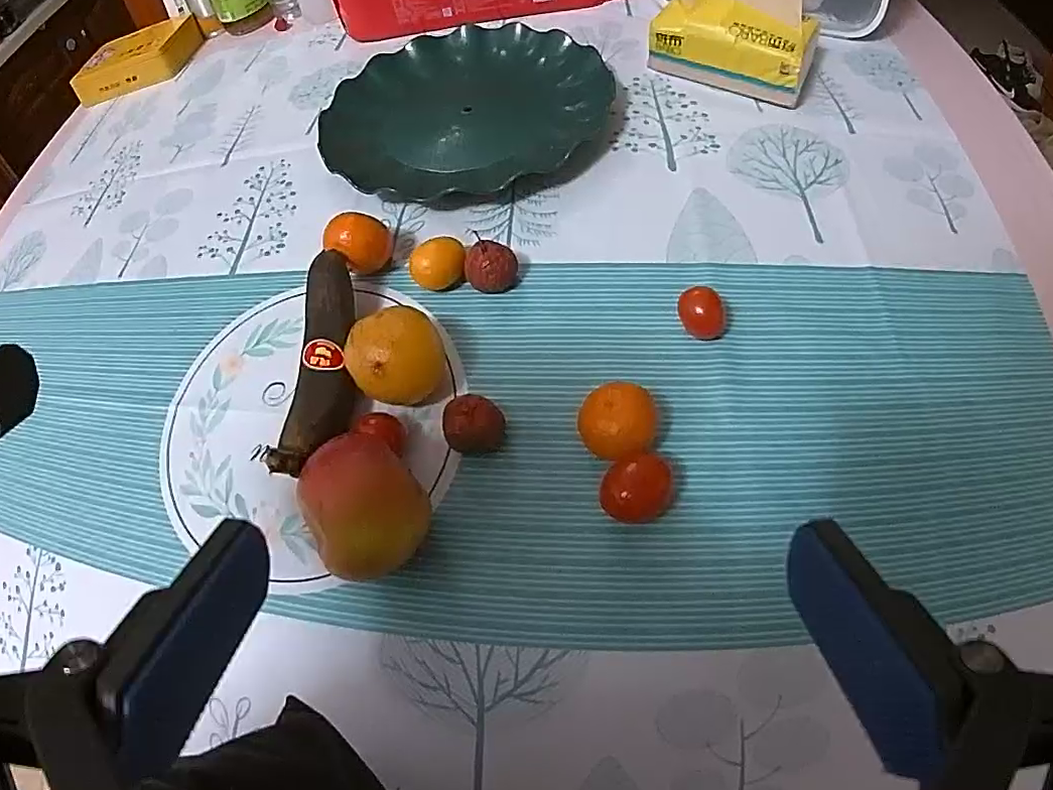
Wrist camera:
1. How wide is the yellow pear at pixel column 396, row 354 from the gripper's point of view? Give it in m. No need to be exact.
0.05
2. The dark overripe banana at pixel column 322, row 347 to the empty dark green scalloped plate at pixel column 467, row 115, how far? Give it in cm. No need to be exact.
25
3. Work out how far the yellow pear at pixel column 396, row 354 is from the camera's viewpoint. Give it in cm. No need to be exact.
31
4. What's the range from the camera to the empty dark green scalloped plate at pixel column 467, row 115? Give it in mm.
481
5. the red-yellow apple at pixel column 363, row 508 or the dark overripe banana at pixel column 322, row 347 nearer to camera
red-yellow apple
